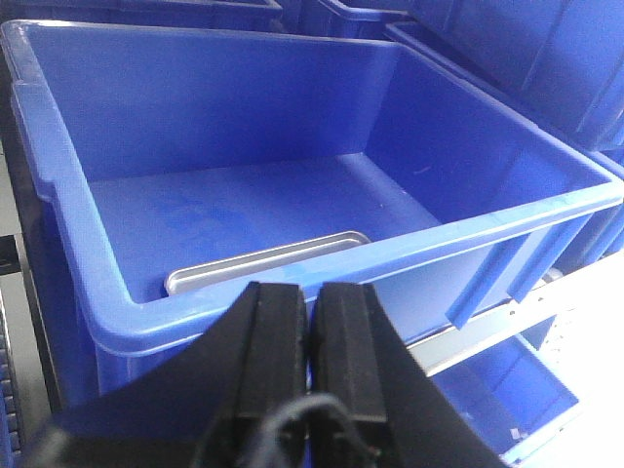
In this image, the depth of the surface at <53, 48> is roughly forty-two centimetres.
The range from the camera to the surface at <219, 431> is six centimetres.
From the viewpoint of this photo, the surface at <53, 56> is forty-three centimetres away.
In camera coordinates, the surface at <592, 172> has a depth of forty-eight centimetres.
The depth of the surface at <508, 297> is fifty-five centimetres.
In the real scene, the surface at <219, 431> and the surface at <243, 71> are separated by fifty-two centimetres, point to point.
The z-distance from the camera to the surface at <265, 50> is fifty-four centimetres.
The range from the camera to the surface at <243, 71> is fifty-four centimetres.
